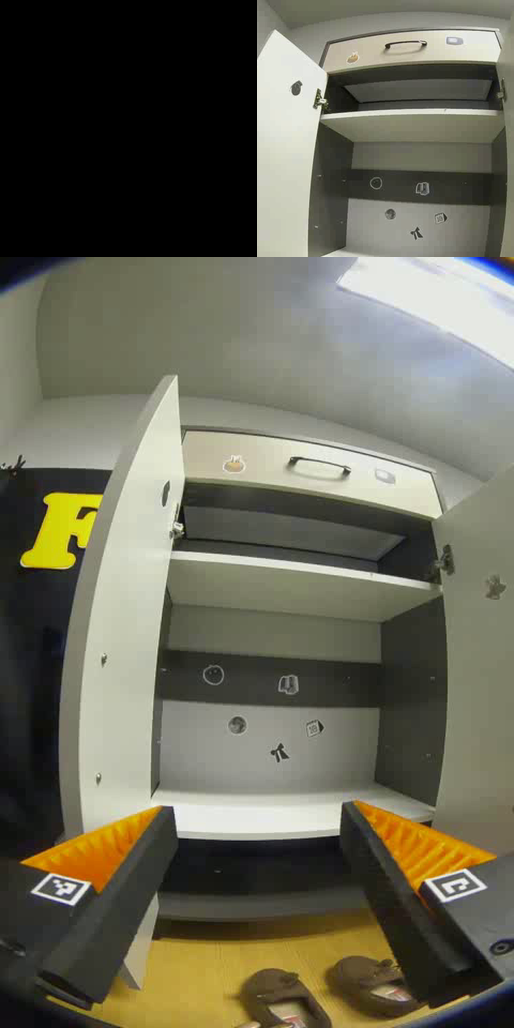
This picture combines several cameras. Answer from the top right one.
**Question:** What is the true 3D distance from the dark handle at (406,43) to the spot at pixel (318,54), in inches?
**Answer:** approximately 63.7 in

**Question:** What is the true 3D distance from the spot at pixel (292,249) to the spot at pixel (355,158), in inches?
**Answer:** approximately 18.3 in

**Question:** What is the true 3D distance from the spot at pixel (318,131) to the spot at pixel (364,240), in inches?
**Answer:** approximately 17.8 in

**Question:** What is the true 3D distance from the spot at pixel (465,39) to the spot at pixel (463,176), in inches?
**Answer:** approximately 19.8 in

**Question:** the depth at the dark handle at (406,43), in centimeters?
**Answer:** approximately 61.9 cm

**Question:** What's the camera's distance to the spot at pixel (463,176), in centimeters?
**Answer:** approximately 67.5 cm

